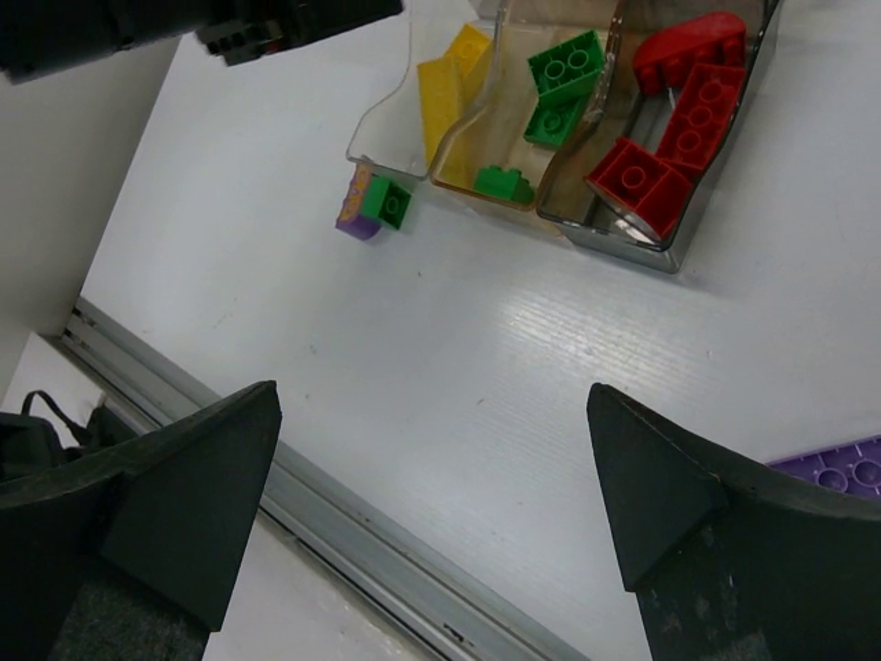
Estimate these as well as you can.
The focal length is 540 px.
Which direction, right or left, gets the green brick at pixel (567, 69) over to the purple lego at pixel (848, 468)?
right
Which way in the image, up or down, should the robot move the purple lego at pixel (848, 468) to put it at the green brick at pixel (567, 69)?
up
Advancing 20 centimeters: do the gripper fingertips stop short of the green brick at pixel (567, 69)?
yes
